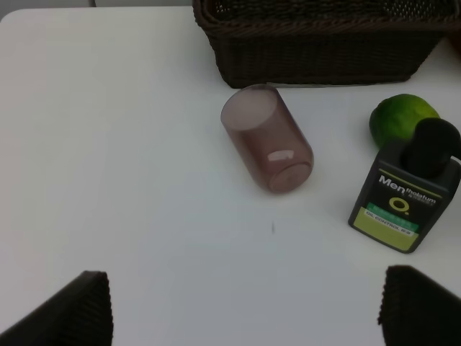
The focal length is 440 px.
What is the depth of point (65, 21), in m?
0.603
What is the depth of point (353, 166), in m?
0.466
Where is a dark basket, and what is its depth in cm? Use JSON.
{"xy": [318, 54], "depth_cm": 48.5}
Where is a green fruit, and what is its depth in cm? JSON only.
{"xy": [400, 119], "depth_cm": 44.0}
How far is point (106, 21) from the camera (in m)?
0.604
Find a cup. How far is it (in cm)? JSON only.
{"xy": [268, 137], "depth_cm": 40.9}
